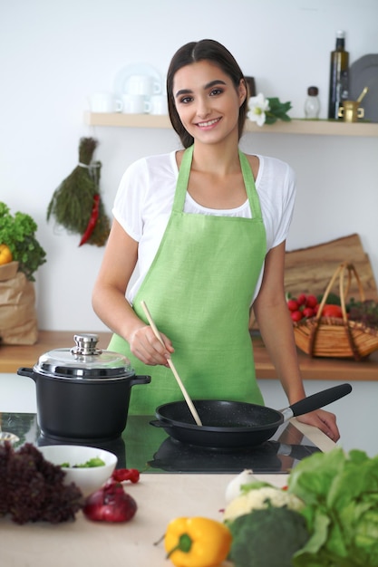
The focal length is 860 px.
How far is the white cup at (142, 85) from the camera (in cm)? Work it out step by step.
Endpoints: (124, 85), (159, 88)
Real span ≈ 13.6 cm
Span in the image = √((159 - 124)² + (88 - 85)²) = 35 px
Distance from the camera = focal length × real span / span in the image = 860 × 13.6 / 35 = 334.2 cm
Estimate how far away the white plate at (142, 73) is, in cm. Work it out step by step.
Endpoints: (114, 80), (163, 82)
Real span ≈ 19.3 cm
Span in the image = √((163 - 114)² + (82 - 80)²) = 49 px
Distance from the camera = focal length × real span / span in the image = 860 × 19.3 / 49 = 338.7 cm
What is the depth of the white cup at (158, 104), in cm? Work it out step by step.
Endpoints: (158, 94), (158, 115)
Real span ≈ 8.0 cm
Span in the image = 115 - 94 = 21 px
Distance from the camera = focal length × real span / span in the image = 860 × 8.0 / 21 = 327.6 cm
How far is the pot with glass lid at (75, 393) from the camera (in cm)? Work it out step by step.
Endpoints: (22, 376), (149, 376)
Real span ≈ 23.5 cm
Span in the image = 149 - 22 = 127 px
Distance from the camera = focal length × real span / span in the image = 860 × 23.5 / 127 = 159.1 cm
